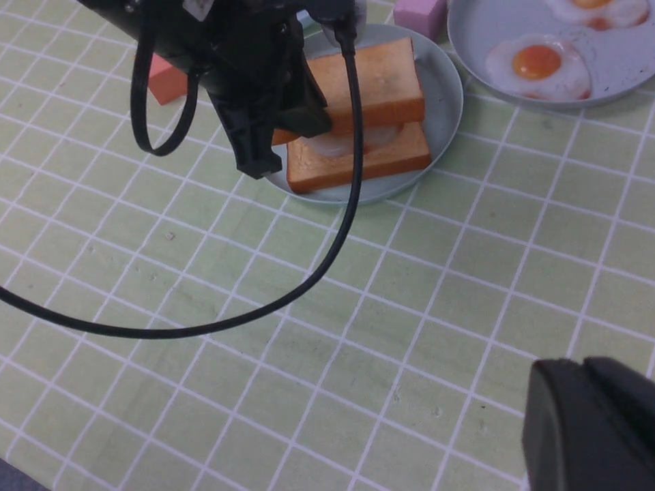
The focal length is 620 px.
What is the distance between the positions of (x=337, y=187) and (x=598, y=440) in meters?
0.423

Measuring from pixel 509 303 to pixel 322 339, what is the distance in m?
0.135

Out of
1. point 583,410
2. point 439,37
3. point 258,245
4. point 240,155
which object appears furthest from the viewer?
point 439,37

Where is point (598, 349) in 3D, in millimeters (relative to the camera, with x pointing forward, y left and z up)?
(407, -178, -68)

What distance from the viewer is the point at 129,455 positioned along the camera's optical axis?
0.438m

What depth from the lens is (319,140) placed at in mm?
486

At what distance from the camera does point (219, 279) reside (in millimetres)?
490

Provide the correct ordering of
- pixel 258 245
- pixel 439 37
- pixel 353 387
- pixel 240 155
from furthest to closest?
pixel 439 37 > pixel 258 245 > pixel 353 387 > pixel 240 155

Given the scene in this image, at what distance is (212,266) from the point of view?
497mm

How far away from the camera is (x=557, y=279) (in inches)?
17.11

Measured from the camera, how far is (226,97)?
361 millimetres

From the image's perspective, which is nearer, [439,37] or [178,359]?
[178,359]

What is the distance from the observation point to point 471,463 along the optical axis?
390 mm

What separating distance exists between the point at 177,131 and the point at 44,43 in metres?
0.409

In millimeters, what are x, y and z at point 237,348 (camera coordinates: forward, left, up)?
(459, 67, -77)

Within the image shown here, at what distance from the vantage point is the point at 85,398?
465 millimetres

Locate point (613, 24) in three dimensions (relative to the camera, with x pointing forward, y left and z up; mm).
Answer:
(525, -240, 186)

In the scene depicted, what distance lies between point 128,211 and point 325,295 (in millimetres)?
200

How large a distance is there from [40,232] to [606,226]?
18.32 inches

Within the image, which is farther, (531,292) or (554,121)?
(554,121)

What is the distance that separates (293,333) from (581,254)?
0.704ft

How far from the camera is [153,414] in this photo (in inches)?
17.64
